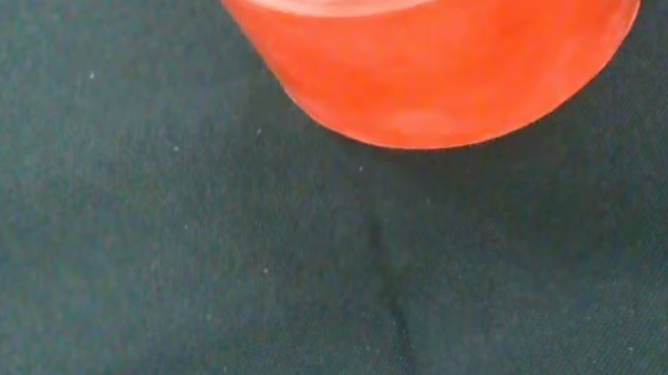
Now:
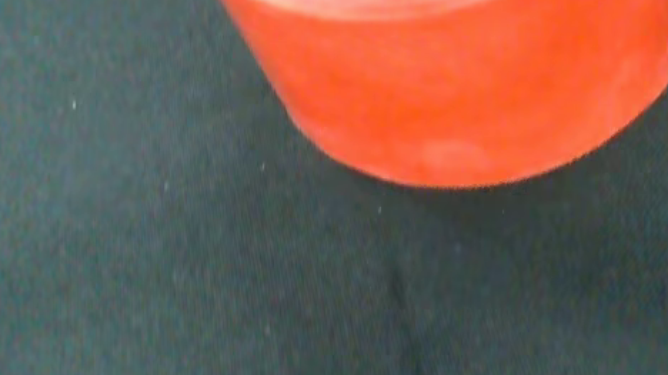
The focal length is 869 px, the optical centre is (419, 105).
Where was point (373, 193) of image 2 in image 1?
[356, 154]
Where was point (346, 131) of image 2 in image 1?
[329, 103]
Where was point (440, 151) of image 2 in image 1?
[410, 119]
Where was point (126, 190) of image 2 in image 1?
[141, 152]
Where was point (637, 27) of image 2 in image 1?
[577, 11]
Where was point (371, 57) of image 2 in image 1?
[346, 43]
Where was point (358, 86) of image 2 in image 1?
[337, 66]
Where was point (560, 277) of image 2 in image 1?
[514, 225]
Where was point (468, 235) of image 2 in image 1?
[437, 190]
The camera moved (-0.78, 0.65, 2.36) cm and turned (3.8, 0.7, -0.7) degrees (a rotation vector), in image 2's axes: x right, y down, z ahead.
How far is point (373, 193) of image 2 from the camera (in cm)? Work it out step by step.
Same point in image 1: (356, 154)
Lens distortion: small
With the camera's turn undone = (356, 154) rotated by (-3.8, -0.7, 0.7) degrees = (344, 211)
Disparity in x = 344 - 373 = -29 px
Pixels from centre = 344 - 419 = -75 px
Depth = (focal length * move right - pixels from centre * move ahead) / disparity = (869 * (-0.78) - (-75) * 2.36) / (-29) = (-677.82 - (-177)) / (-29) = -500.82 / (-29) = 17.3 cm
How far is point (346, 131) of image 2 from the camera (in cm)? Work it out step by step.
Same point in image 1: (329, 103)
Lens distortion: small
With the camera's turn undone = (329, 103) rotated by (-3.8, -0.7, 0.7) degrees = (318, 160)
Disparity in y = 160 - 131 = 29 px
Pixels from centre = 160 - 105 = 55 px
Depth = (focal length * move down - pixels from centre * move ahead) / disparity = (869 * 0.65 - 55 * 2.36) / 29 = (564.85 - 129.8) / 29 = 435.05 / 29 = 15.0 cm
